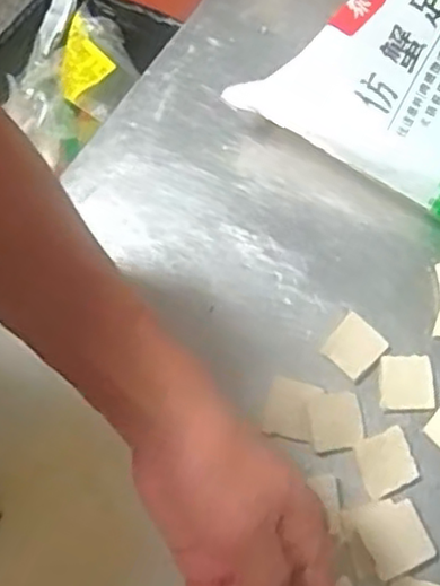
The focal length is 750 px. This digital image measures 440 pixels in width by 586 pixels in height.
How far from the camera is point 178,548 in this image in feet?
1.407

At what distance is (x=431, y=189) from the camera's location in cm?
59.2

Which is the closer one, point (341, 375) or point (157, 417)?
point (157, 417)

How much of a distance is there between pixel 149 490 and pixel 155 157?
14.06 inches

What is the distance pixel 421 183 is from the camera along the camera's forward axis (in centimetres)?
59.4

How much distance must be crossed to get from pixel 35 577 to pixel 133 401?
221mm

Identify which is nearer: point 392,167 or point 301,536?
point 301,536

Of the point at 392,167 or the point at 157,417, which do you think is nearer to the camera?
the point at 157,417

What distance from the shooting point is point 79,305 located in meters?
0.406

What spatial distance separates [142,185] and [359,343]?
243 mm

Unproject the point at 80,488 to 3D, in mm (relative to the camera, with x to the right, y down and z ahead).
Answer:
(-97, 139, 581)

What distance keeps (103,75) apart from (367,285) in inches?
21.83

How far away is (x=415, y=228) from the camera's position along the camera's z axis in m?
0.638

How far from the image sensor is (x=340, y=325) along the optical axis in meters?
0.611

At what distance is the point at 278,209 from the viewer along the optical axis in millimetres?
667

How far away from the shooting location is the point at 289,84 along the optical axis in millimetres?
611

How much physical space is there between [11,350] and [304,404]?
0.757 feet

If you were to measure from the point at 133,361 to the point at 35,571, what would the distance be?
0.235m

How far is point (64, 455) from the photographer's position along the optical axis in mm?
590

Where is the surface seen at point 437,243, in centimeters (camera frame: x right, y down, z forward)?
(18.7, -4.2, 62.4)

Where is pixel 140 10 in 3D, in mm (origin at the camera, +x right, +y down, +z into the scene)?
(-110, -393, 1030)
